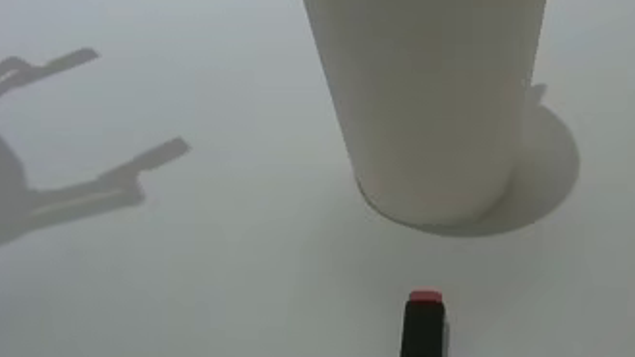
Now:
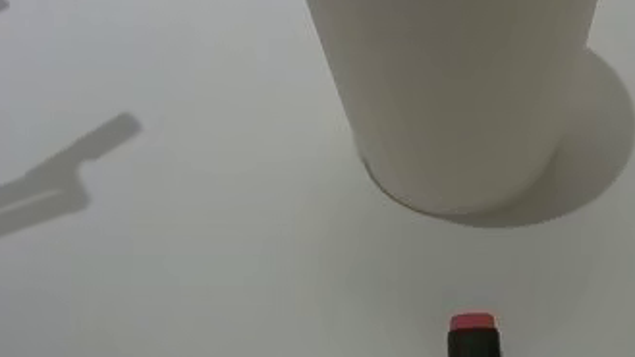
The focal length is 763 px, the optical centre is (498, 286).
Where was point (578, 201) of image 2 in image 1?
[528, 221]
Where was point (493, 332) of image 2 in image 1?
[439, 306]
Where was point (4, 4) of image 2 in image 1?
[94, 55]
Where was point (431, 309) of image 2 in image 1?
[402, 293]
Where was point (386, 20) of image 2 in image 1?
[377, 63]
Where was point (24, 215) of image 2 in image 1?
[93, 207]
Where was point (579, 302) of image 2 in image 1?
[521, 295]
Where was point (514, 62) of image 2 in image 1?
[470, 100]
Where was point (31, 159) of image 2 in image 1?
[102, 167]
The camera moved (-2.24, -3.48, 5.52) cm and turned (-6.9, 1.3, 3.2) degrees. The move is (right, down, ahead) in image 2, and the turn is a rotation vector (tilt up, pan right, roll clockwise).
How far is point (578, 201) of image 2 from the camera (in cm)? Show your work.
In image 1: (528, 221)
Lens distortion: small
With the camera's turn undone = (528, 221) rotated by (6.9, -1.3, -3.2) degrees = (505, 126)
Shift in y = 126 - 201 = -75 px
Pixels from centre = 126 - 286 = -160 px
Depth = (focal length * move down - pixels from centre * move ahead) / shift = (763 * (-3.48) - (-160) * 5.52) / (-75) = (-2655.24 - (-883.2)) / (-75) = -1772.04 / (-75) = 23.6 cm
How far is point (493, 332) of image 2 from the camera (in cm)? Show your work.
In image 1: (439, 306)
Lens distortion: small
With the camera's turn undone = (439, 306) rotated by (6.9, -1.3, -3.2) degrees = (420, 218)
Shift in y = 218 - 332 = -114 px
Pixels from centre = 218 - 286 = -68 px
Depth = (focal length * move down - pixels from centre * move ahead) / shift = (763 * (-3.48) - (-68) * 5.52) / (-114) = (-2655.24 - (-375.36)) / (-114) = -2279.88 / (-114) = 20.0 cm
